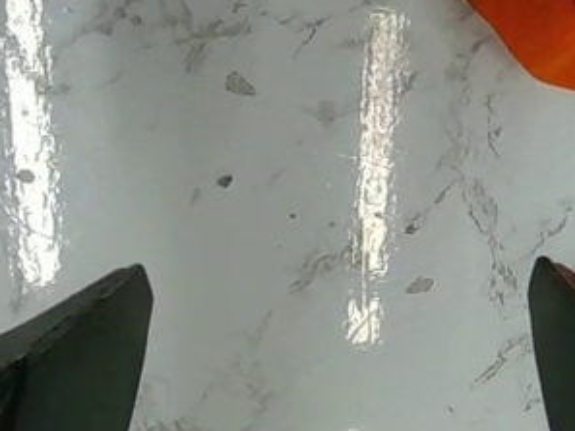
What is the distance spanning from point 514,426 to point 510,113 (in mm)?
140

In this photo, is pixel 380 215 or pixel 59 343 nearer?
pixel 59 343

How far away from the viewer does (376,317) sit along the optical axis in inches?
11.52

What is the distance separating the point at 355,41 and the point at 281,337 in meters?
0.113

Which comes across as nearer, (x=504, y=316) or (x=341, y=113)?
(x=341, y=113)

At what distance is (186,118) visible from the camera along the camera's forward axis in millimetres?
253

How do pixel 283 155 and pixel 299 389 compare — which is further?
pixel 299 389

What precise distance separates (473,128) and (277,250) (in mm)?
83

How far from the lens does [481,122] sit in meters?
0.270

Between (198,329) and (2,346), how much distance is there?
178mm

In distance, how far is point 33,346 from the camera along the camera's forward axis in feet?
0.340

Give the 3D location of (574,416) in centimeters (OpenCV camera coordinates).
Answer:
(4.6, 3.2, 11.9)

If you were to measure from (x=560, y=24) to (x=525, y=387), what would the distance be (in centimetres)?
15.7

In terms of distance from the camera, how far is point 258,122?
0.257 meters

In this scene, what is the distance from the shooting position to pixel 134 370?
142 mm

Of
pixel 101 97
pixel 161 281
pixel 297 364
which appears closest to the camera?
pixel 101 97

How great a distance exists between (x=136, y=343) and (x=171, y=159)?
12.3 cm

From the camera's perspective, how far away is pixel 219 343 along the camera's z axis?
28.5 centimetres

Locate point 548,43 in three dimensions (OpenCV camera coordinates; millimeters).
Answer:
(86, -57, 242)

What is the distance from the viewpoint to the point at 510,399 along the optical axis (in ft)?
1.044

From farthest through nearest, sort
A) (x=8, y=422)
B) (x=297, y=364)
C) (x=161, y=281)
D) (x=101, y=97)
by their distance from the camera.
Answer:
(x=297, y=364) → (x=161, y=281) → (x=101, y=97) → (x=8, y=422)

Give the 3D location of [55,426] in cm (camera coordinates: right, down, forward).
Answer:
(-3.1, 2.8, 10.5)

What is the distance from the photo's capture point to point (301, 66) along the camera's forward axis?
0.829 ft
